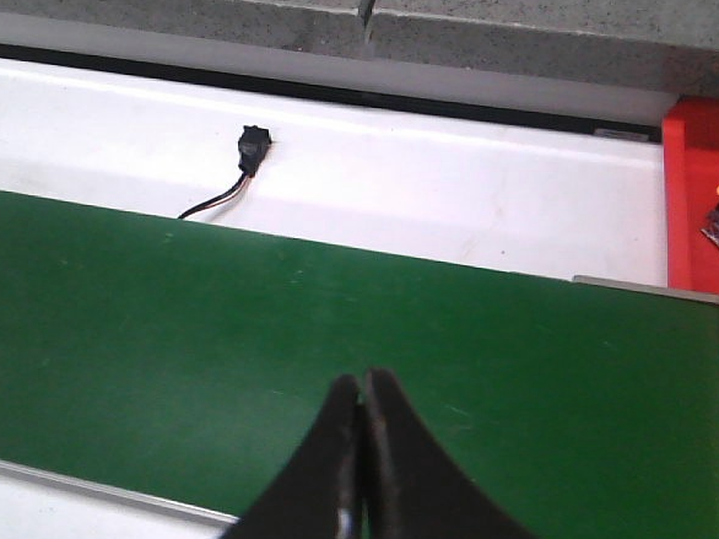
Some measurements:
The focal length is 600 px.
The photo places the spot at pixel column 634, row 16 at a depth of 38 cm.
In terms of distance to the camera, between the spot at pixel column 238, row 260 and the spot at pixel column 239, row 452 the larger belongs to the spot at pixel column 238, row 260.
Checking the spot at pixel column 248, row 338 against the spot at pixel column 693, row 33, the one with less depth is the spot at pixel column 248, row 338.
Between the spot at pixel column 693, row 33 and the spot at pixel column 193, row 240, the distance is 33 cm.
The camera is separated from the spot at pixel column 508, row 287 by 32 cm.
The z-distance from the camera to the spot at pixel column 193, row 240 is 35 cm.
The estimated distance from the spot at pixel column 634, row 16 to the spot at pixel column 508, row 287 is 20 cm.
